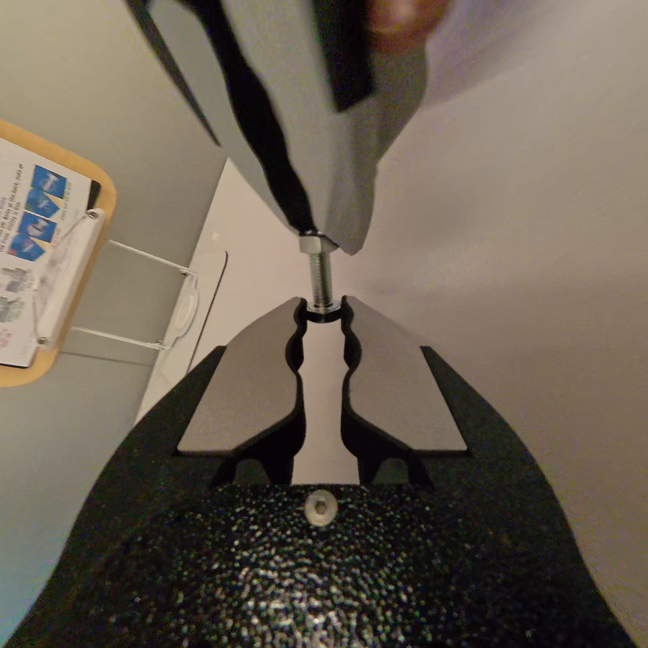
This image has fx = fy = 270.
- Give me the range from the camera to the spot at (x=457, y=435). Round it.
- 0.07 metres.
- What's the camera's distance to the white bench at (x=508, y=280)? Round it.
- 0.13 metres.
- Depth-wise, how much farther is the silver hex nut at (x=322, y=310) than the spot at (x=487, y=411)? Round it.
- 0.05 metres.
- Which is closer to the camera if you compare the threaded steel bolt at (x=321, y=277) and the spot at (x=384, y=81)?
- The spot at (x=384, y=81).
- What's the range from the camera to the spot at (x=570, y=221)? Round it.
- 0.12 metres.
- The spot at (x=598, y=510) further away than the spot at (x=29, y=557)? (Y/N)
- N.
- How far back from the lens is the spot at (x=151, y=201)? Round it.
- 0.51 metres.
